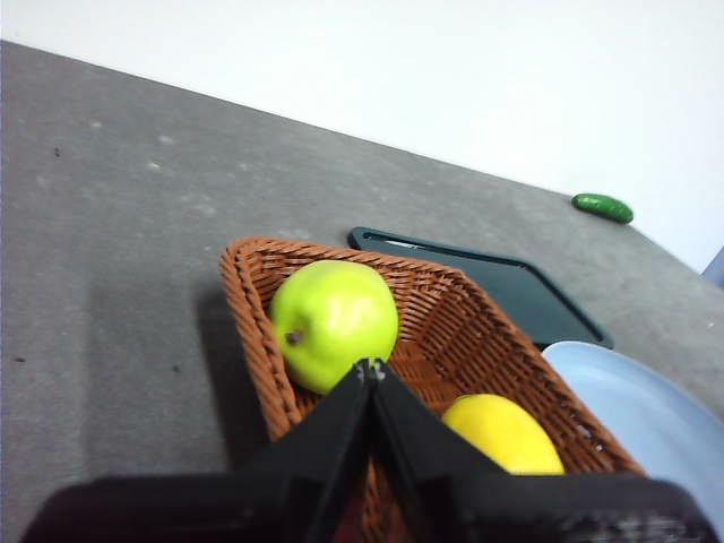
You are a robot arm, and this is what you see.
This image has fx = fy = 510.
**Question:** If I'm the end effector, what's the offset to the plate at (668, 430) from my fingertips? Reply in plain English.
**Answer:** The end effector reaches the plate at (668, 430) with its fingertips after moving 260 millimetres right, 216 millimetres down and 260 millimetres forward.

**Question:** In the wrist-mounted camera's frame, is an up or a down shift needed to point at the lemon? Reply in plain English.
**Answer:** Pointing the TCP at the lemon means moving it in the image down.

**Question:** Side of the basket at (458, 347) with respect to the end effector: left or right? Reply in plain English.
**Answer:** In the photo, the basket is found to the right of the gripper.

